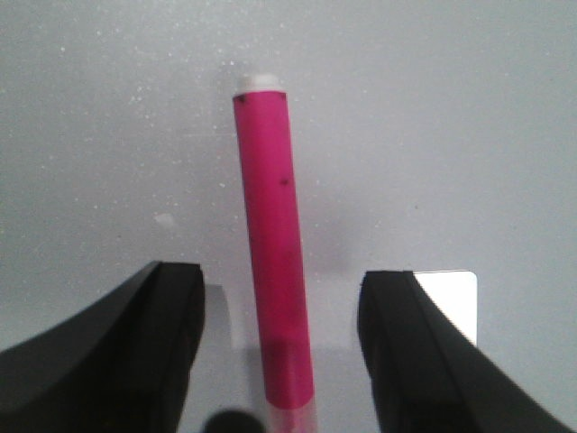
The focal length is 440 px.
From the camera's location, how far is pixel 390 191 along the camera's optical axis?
0.143m

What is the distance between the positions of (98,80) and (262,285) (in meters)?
0.078

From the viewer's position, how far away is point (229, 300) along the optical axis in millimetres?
142

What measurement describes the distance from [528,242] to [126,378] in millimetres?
130

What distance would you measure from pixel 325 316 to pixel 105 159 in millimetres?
85

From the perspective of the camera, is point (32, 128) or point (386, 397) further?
point (32, 128)

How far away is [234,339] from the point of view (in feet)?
0.469

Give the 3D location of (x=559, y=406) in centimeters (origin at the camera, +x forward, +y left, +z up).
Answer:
(15.4, -9.4, -7.3)

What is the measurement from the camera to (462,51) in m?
0.140

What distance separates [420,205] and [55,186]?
0.372ft

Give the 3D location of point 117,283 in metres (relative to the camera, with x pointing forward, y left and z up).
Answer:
(0.138, 0.053, -0.027)

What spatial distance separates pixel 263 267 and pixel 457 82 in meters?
0.084

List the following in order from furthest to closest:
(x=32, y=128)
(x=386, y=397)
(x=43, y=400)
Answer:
(x=32, y=128), (x=386, y=397), (x=43, y=400)

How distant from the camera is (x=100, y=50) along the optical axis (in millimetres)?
132

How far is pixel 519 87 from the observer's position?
0.468 ft

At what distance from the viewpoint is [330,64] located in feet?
0.452

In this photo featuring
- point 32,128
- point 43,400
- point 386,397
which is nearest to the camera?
point 43,400

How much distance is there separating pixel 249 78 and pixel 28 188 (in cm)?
7.4

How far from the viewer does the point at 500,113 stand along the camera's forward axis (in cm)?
14.3

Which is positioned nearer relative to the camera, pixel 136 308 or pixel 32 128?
pixel 136 308

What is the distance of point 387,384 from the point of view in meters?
0.084

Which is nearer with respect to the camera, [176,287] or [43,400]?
[43,400]

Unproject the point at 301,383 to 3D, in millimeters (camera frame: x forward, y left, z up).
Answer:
(133, -4, -56)
